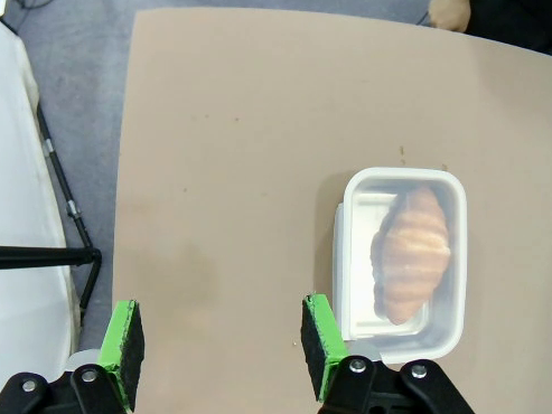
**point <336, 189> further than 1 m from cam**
nope

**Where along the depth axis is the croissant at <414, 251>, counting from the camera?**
0.441 m

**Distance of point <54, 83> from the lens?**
1.378 m

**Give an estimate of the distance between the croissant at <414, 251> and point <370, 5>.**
1.367 m

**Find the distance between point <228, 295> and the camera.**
0.418 m

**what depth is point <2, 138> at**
1.047 m

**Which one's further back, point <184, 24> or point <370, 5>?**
point <370, 5>

